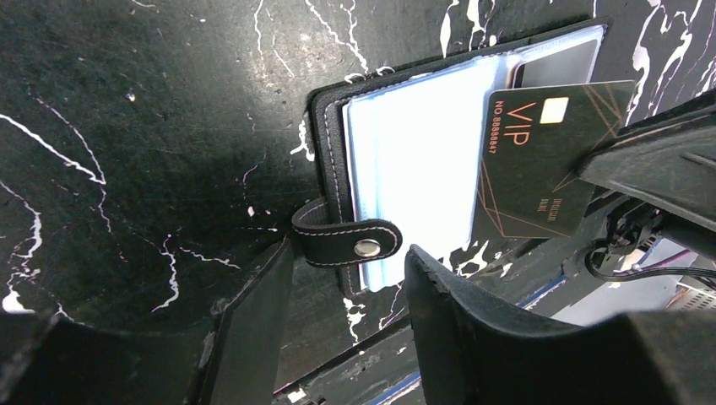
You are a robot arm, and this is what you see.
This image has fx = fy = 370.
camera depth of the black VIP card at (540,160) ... 162 mm
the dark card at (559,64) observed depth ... 162 mm
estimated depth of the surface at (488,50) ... 149 mm
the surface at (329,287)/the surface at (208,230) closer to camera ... The surface at (208,230)
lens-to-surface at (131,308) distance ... 129 mm
